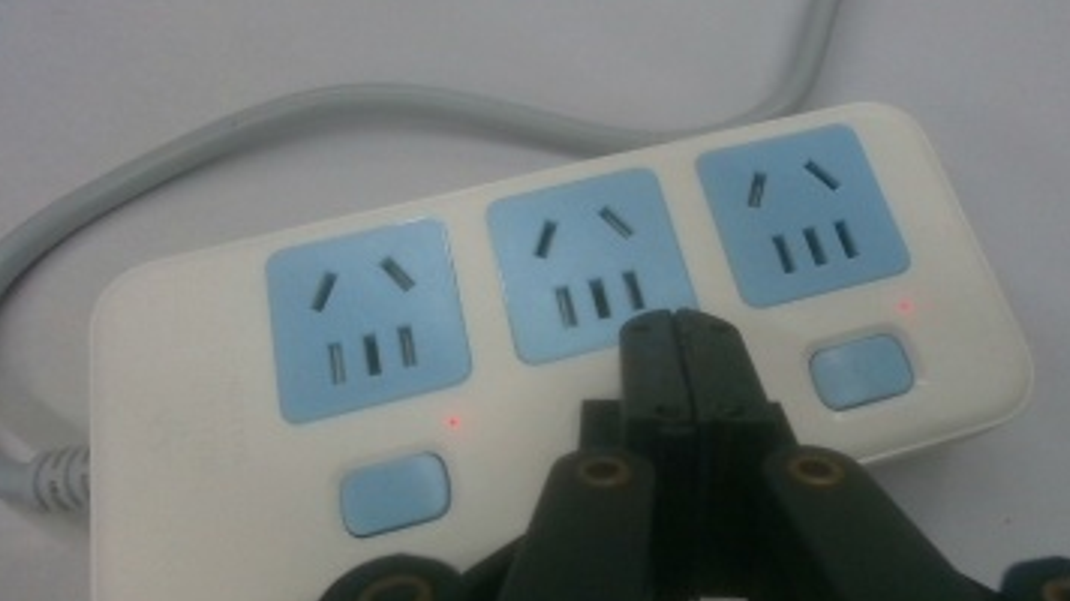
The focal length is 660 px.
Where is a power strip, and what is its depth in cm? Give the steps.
Position in the image: (353, 362)
Opposite edges: (93, 477), (972, 237)
Span in the image = sqrt((972 - 93)^2 + (477 - 237)^2) = 911 px
True span ≈ 16.3 cm
Distance = focal length * true span / span in the image = 660 * 16.3 / 911 = 11.8 cm
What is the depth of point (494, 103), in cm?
16.2
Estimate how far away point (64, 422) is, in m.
0.141
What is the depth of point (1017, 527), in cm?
13.6
